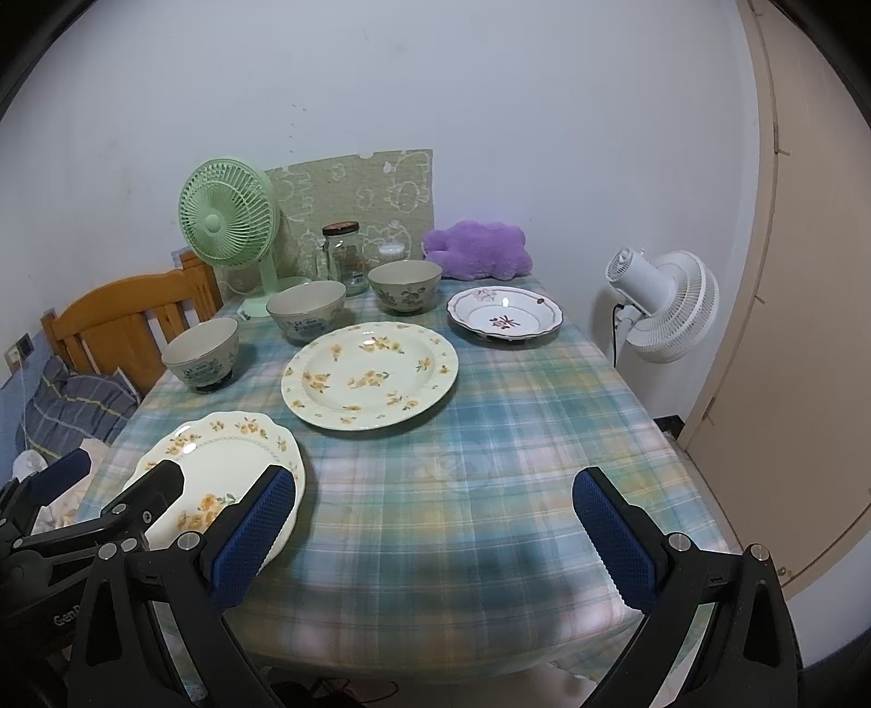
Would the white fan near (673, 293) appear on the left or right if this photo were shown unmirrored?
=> right
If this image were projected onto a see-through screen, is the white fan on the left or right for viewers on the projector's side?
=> right
